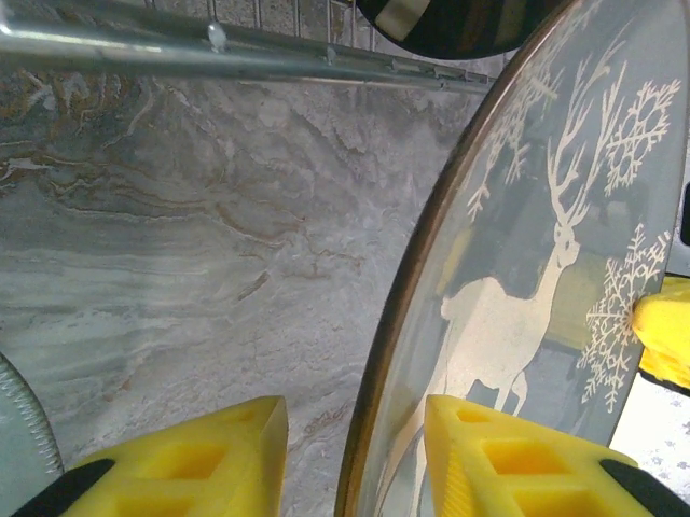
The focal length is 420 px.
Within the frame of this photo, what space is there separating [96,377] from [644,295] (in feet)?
0.804

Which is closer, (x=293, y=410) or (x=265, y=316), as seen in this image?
(x=265, y=316)

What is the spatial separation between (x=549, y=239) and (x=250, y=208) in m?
0.145

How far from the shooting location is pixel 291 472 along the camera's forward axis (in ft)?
0.898

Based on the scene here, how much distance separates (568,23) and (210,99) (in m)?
0.155

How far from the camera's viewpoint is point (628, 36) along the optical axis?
0.109 meters

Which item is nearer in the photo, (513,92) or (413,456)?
(513,92)

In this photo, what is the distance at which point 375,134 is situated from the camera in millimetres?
313

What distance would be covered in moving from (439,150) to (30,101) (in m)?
0.346

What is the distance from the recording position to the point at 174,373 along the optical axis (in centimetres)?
19.0

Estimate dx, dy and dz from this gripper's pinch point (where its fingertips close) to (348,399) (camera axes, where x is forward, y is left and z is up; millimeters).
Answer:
(230, 2, -72)

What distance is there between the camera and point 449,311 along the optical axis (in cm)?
9.1

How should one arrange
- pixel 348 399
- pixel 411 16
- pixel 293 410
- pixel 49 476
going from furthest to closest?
pixel 348 399 > pixel 293 410 > pixel 411 16 > pixel 49 476

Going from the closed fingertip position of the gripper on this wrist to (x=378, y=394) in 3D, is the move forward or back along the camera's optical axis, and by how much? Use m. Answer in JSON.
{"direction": "back", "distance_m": 0.029}

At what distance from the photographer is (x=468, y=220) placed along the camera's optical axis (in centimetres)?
8.4

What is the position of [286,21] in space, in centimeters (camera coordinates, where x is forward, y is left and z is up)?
(22.3, 3.4, 12.6)

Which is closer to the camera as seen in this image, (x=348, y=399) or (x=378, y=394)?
(x=378, y=394)

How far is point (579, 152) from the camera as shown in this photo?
0.400 ft

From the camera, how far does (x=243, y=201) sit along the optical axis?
213mm

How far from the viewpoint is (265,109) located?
218 mm

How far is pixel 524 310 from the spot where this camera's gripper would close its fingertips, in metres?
0.064

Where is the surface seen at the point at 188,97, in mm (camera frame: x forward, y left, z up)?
(180, 69, 69)

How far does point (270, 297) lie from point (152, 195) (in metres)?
0.089

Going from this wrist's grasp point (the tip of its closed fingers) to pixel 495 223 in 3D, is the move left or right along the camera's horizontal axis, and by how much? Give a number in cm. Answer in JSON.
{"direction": "right", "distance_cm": 3.2}

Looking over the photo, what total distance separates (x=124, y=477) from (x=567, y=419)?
0.587ft

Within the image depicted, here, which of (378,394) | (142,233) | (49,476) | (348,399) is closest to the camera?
(378,394)

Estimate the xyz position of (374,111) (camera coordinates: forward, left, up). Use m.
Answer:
(0.308, -0.018, 0.108)
